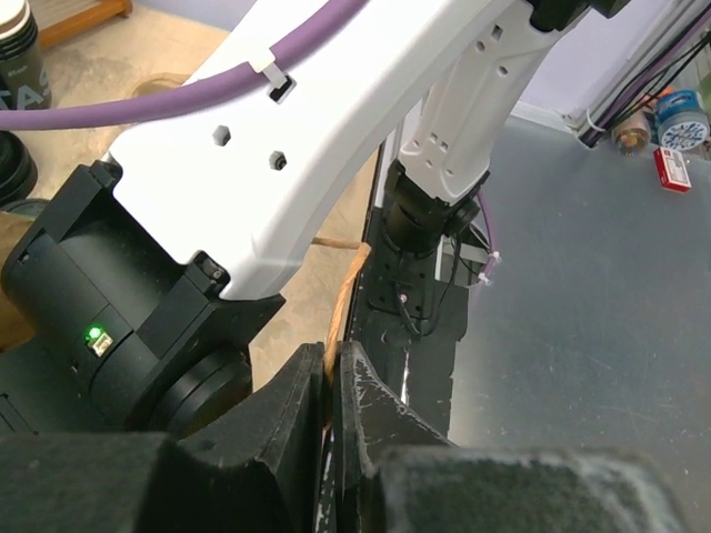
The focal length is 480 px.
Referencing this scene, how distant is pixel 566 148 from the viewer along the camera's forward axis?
0.690 metres

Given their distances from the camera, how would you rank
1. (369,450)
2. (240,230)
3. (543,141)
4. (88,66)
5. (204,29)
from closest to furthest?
1. (369,450)
2. (240,230)
3. (88,66)
4. (204,29)
5. (543,141)

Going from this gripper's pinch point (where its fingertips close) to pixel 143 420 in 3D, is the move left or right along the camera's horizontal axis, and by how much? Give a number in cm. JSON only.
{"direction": "left", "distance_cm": 6.0}

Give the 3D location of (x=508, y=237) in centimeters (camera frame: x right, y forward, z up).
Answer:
(18.8, 58.8, 3.6)

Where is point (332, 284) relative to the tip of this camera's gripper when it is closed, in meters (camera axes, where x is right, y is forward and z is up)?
(-0.017, 0.363, 0.007)

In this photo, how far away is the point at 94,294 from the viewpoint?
14.6 centimetres

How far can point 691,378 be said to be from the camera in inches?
21.97

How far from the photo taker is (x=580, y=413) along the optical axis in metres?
0.501

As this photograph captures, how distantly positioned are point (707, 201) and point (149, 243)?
826 millimetres

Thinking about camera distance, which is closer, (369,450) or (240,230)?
(369,450)

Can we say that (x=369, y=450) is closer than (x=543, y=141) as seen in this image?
Yes

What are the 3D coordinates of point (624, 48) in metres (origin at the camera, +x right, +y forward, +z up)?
(0.352, 0.618, 0.285)

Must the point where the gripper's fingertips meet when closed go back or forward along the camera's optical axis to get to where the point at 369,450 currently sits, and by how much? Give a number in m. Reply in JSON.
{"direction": "back", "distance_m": 0.079}

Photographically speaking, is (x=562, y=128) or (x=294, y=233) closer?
(x=294, y=233)

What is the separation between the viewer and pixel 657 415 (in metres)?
0.523

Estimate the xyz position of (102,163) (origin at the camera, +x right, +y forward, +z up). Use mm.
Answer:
(-80, 150, 32)

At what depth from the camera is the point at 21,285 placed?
0.152 metres

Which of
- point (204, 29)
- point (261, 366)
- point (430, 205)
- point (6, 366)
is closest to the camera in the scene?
point (6, 366)

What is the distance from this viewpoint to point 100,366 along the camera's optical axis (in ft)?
0.471

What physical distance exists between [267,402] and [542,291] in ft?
1.729

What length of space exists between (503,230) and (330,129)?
0.496 meters

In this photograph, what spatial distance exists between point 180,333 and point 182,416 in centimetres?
2.8

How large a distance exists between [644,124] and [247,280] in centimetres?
73.5

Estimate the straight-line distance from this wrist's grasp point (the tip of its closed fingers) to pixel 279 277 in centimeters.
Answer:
3.4

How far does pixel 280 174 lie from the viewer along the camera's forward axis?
13.7 cm

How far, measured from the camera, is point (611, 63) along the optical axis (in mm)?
640

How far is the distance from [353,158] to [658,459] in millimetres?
529
